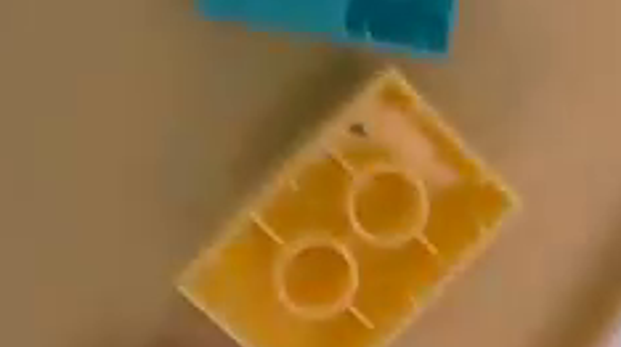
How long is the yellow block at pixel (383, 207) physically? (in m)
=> That's around 0.05m.
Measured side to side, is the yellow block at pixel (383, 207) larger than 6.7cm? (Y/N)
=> N
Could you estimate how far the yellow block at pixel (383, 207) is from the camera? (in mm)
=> It's roughly 168mm from the lens.
